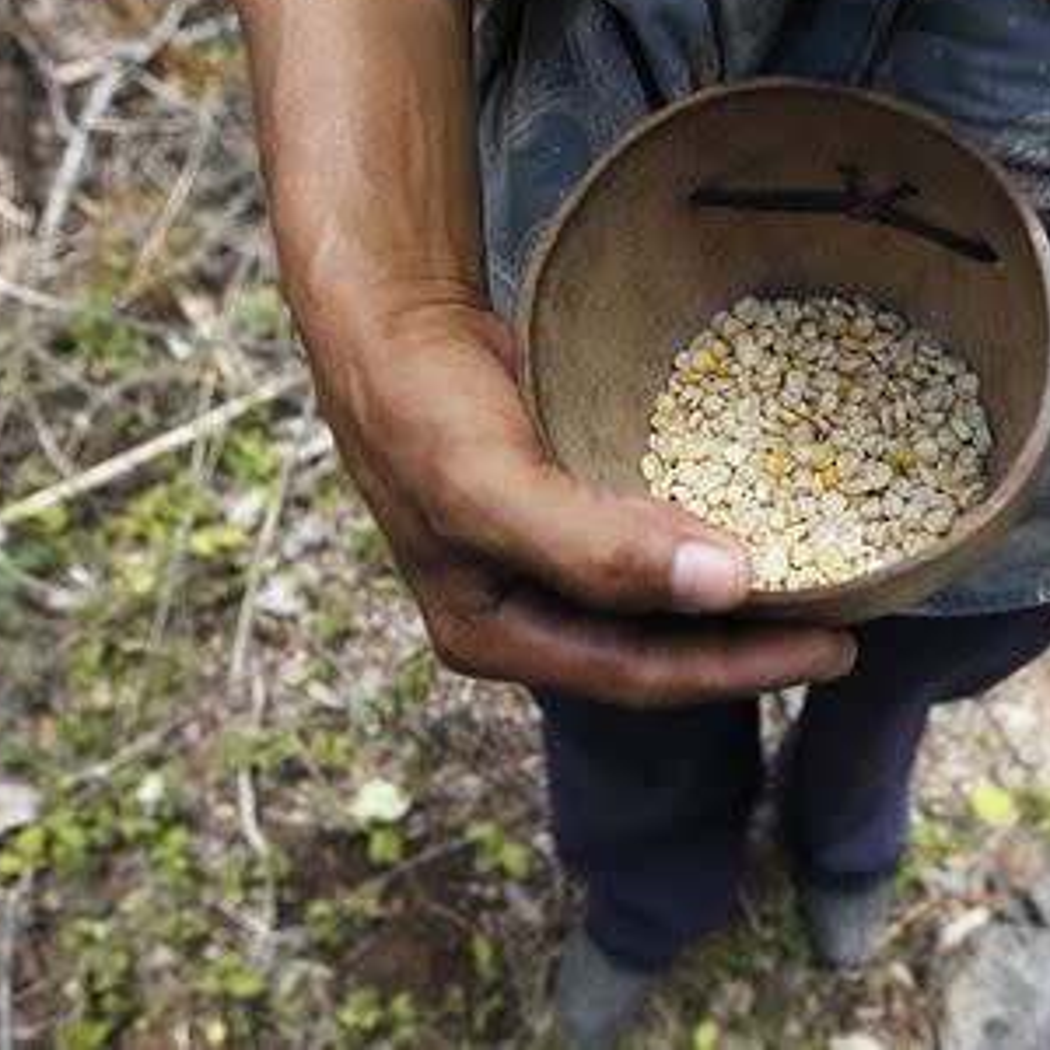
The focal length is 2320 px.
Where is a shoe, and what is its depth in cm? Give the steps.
Location: (848, 922)
Edge pixels: (813, 943), (894, 887)
Size in the image = √((894 − 813)² + (943 − 887)²) = 98 px
True size ≈ 7.9 cm
Distance = focal length × true size / size in the image = 2320 × 7.9 / 98 = 187.0 cm
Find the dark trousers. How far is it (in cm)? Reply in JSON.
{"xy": [715, 778], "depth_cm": 156.9}
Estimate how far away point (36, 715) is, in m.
1.937
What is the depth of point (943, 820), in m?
1.992
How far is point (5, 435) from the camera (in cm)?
208.3
